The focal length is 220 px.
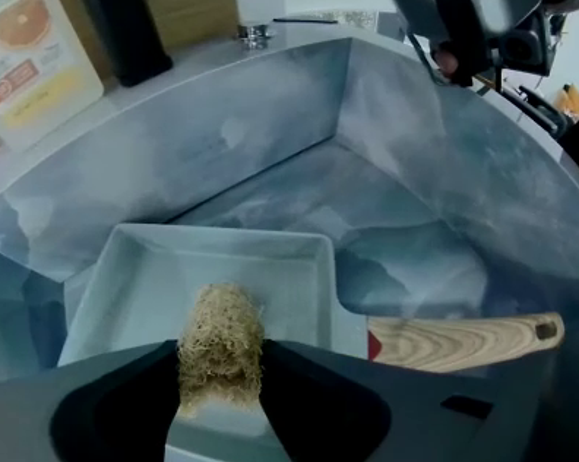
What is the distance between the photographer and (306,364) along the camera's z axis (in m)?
0.072

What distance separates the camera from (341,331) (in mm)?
139

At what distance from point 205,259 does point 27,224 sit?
0.168m

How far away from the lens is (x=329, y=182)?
265 millimetres

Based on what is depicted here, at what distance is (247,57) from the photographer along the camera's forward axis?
0.150 meters

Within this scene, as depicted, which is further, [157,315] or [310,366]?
[157,315]

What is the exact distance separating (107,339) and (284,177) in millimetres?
255

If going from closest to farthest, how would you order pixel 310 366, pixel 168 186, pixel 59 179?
pixel 310 366, pixel 59 179, pixel 168 186

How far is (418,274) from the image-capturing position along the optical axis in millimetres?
206

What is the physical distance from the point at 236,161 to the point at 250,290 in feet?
0.437

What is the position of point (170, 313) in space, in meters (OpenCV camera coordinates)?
(-0.101, 0.075, 0.167)

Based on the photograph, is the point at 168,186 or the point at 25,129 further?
the point at 168,186

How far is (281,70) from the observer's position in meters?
0.177

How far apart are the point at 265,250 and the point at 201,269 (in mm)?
63

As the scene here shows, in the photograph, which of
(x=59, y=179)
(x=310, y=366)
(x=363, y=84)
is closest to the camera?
(x=310, y=366)

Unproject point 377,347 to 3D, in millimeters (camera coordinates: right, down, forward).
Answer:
(59, 71, 133)

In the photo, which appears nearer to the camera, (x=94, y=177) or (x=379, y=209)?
(x=94, y=177)

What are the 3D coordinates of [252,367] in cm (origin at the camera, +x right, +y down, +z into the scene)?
(-1.3, 5.9, 8.5)

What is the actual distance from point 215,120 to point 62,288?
253 mm

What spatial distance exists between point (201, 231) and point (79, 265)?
0.506ft

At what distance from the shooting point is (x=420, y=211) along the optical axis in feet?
0.812

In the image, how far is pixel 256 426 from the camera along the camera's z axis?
0.134 m

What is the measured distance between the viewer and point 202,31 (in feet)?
0.669
